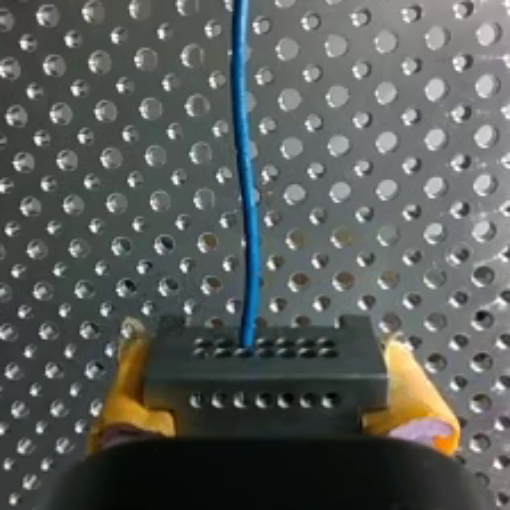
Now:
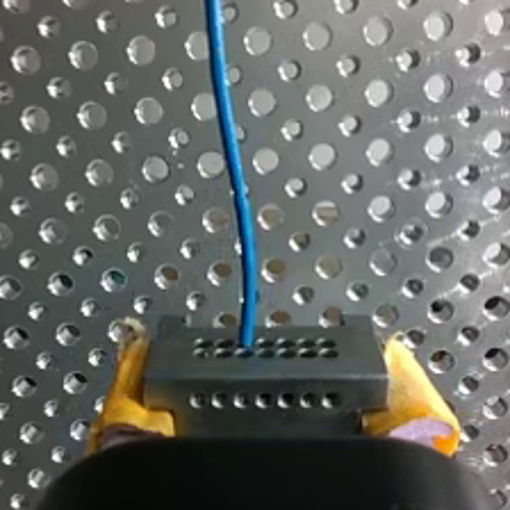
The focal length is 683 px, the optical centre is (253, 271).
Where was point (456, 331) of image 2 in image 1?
[495, 337]
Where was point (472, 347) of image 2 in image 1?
[508, 350]
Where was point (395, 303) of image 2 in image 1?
[443, 312]
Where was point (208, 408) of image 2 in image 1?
moved
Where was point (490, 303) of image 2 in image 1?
out of view
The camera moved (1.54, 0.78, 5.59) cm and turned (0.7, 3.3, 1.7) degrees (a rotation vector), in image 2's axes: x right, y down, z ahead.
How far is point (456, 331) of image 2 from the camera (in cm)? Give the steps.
In image 1: (495, 337)
Lens distortion: small
Corrected for the turn = (495, 337) rotated by (-0.7, -3.3, -1.7) degrees = (454, 338)
Disparity in y = 338 − 331 = 7 px, too small to triangulate
Depth by eye ≈ 25.6 cm
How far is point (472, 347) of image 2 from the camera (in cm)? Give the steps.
In image 1: (508, 350)
Lens distortion: small
Corrected for the turn = (508, 350) rotated by (-0.7, -3.3, -1.7) degrees = (467, 350)
Disparity in x = 467 − 472 = -5 px, too small to triangulate
Depth by eye ≈ 25.7 cm
